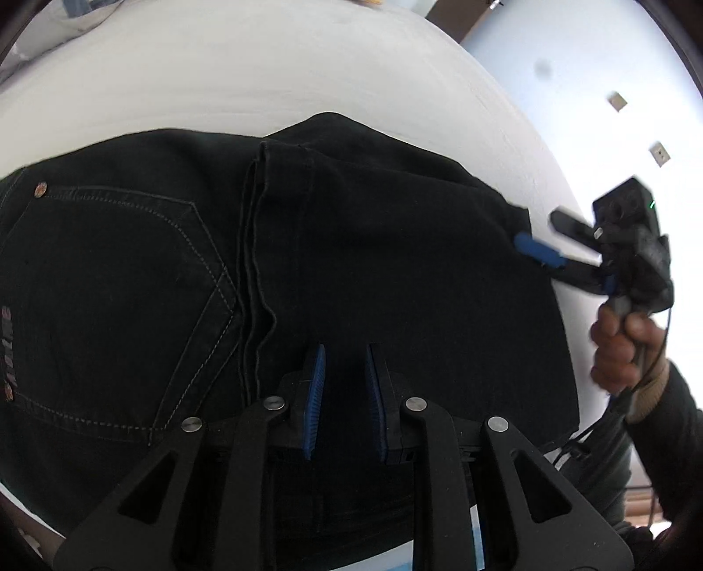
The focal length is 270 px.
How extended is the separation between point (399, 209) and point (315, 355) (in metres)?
0.103

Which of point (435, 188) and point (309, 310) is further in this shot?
point (435, 188)

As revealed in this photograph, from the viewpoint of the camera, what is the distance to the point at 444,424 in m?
0.068

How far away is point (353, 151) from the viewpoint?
6.83 inches

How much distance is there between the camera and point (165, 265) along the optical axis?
10.7 centimetres

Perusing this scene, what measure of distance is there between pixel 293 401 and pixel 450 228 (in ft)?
0.491

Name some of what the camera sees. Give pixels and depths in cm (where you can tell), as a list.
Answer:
- back pocket [118,307]: 9.0 cm
- small copper rivet [41,189]
- white bed [263,79]

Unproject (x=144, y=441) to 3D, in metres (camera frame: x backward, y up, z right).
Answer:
(-0.082, -0.068, -0.091)

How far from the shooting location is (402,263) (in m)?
0.158

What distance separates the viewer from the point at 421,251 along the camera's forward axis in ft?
0.539

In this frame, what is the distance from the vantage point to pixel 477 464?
63mm

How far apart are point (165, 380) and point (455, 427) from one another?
0.115m

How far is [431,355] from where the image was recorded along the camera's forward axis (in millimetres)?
148

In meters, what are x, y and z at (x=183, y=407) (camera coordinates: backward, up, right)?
(-0.095, -0.053, -0.073)

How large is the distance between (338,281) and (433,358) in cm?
6.9

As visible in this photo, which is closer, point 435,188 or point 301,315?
point 301,315

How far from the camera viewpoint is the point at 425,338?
0.150 metres

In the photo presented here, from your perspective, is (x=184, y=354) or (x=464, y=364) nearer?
(x=184, y=354)
